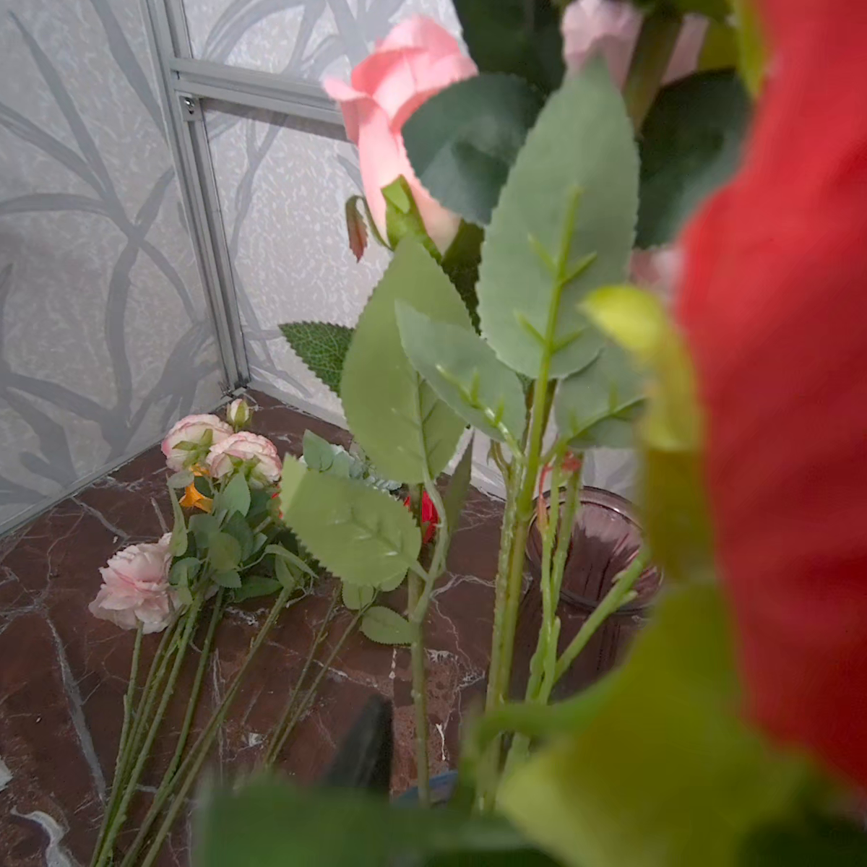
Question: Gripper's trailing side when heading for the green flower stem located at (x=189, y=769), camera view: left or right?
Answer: right

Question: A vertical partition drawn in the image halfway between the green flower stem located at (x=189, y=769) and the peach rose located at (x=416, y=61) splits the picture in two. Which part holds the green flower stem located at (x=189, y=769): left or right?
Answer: left

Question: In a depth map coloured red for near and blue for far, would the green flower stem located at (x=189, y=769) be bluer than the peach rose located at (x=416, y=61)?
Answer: yes

